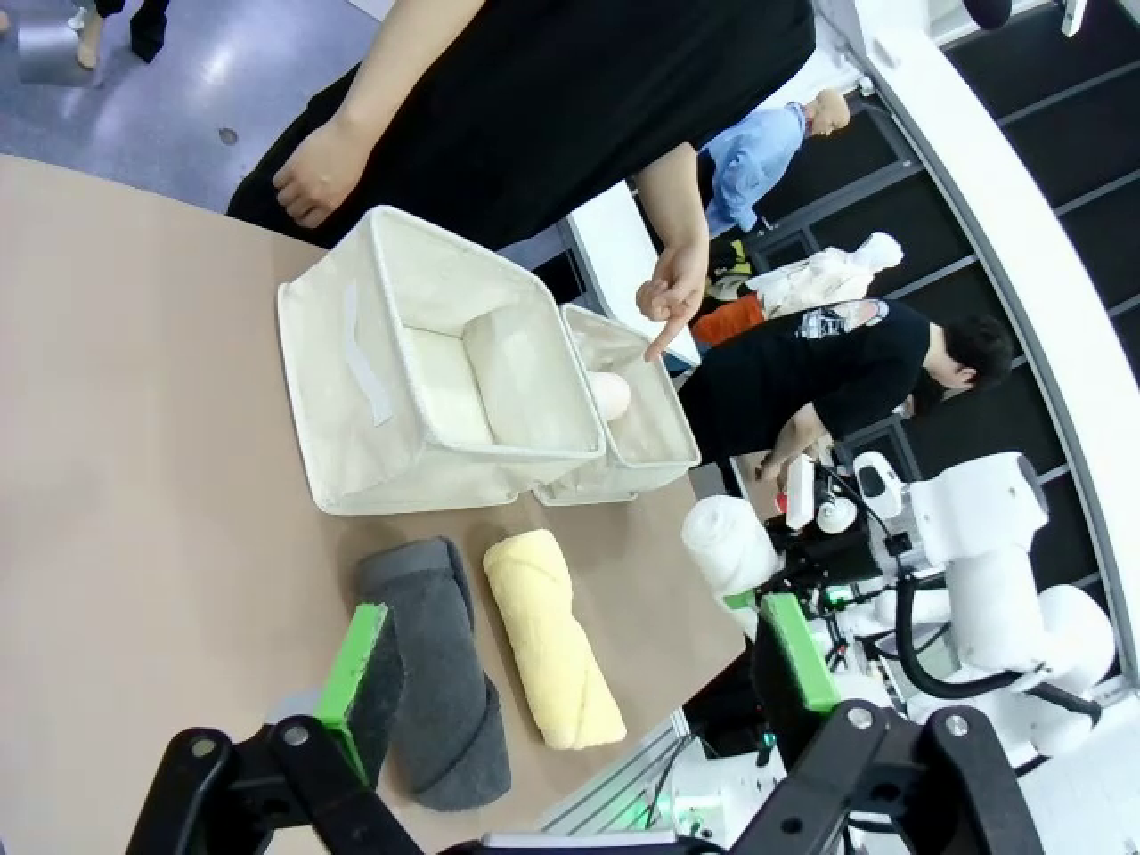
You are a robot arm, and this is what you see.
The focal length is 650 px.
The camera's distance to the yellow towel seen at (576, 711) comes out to 56 cm.
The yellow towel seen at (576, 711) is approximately 7 cm in width.
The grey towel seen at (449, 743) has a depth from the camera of 42 cm.
